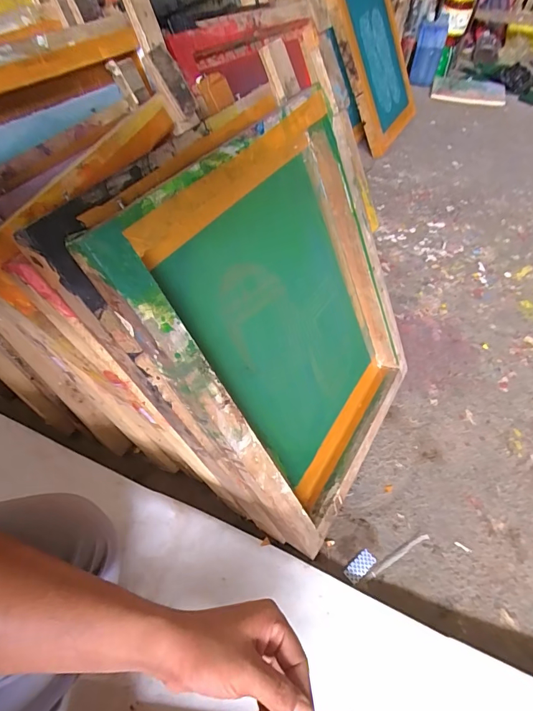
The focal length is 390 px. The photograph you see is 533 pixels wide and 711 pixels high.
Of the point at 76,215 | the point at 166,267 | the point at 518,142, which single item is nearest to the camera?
the point at 76,215

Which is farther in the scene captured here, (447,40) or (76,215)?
(447,40)

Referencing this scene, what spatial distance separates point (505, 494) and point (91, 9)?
86.1cm

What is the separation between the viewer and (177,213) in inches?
12.87

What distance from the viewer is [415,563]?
0.53 metres

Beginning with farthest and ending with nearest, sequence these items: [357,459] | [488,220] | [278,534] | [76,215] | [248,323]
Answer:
[488,220], [357,459], [278,534], [248,323], [76,215]

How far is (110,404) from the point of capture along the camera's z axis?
0.49m

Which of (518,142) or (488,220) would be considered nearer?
(488,220)

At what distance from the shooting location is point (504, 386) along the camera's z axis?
0.69 meters

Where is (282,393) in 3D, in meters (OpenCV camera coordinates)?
(0.021, 0.050, 0.515)

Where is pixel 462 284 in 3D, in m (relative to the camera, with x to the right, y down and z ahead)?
(0.423, -0.152, 0.844)

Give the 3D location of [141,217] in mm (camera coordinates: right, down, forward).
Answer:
(-98, -108, 306)

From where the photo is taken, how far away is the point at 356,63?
1.04 metres

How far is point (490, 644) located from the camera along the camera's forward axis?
45.7cm

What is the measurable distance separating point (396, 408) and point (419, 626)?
306 millimetres

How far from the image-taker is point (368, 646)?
17.88 inches

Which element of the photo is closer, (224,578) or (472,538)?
(224,578)

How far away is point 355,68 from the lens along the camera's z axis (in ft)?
3.44

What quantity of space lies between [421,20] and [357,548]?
1744 millimetres

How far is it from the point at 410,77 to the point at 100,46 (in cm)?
139.9

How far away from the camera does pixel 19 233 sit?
0.29 m

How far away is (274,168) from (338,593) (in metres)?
0.51

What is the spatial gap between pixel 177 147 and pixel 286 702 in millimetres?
477
